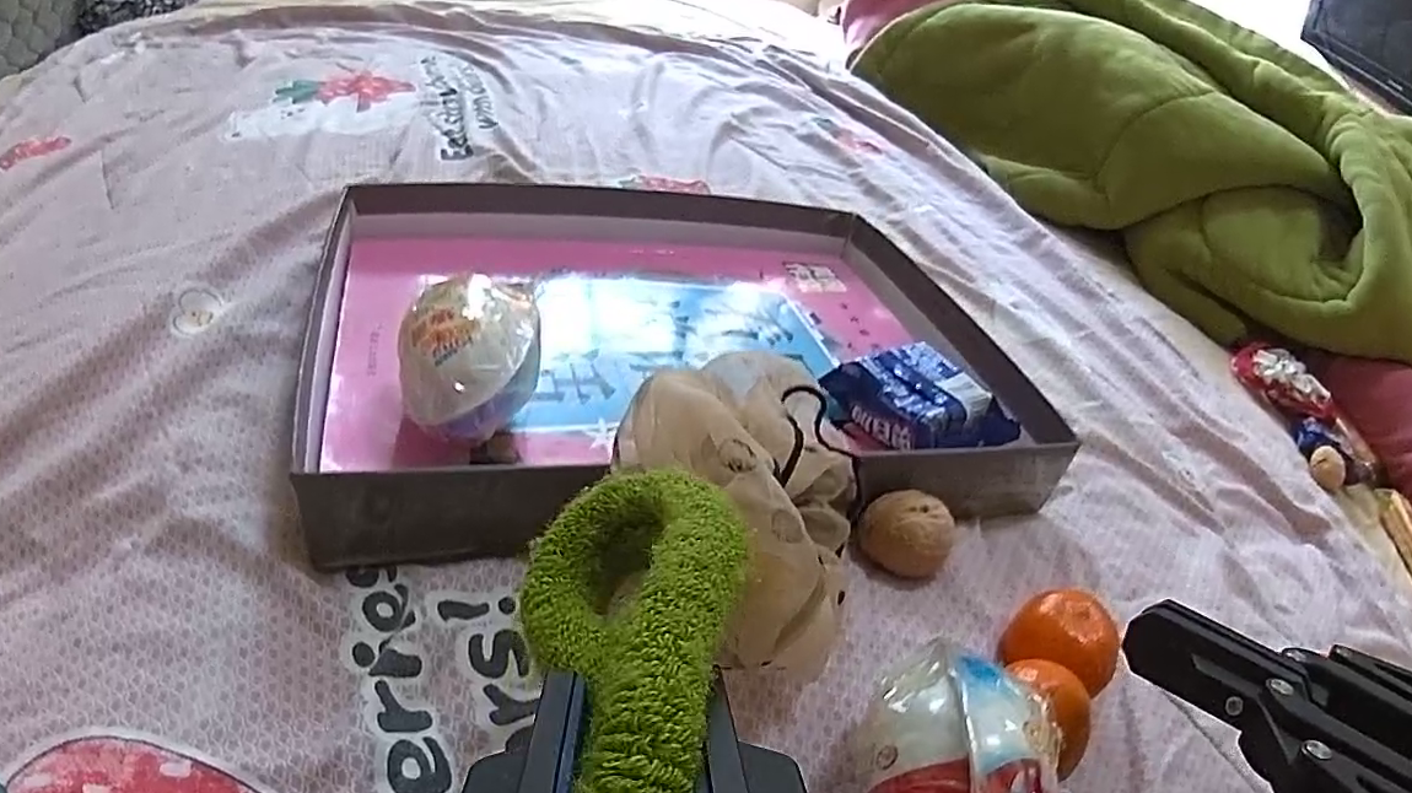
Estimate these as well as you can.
Which way should I push the blue packet seen at (917, 397) to get it farther from the toy egg seen at (469, 366): left or right, from the camera's view?
=> Right.
If this photo were flipped horizontally, left to right, would the blue packet seen at (917, 397) be on the right or left side of the toy egg seen at (469, 366)?
=> Left.
